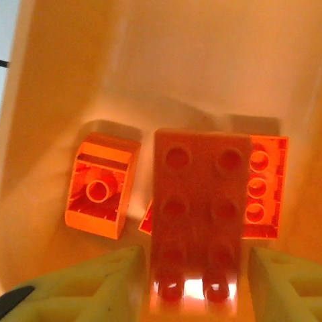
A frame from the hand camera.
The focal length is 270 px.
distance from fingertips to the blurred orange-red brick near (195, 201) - 2.3 cm
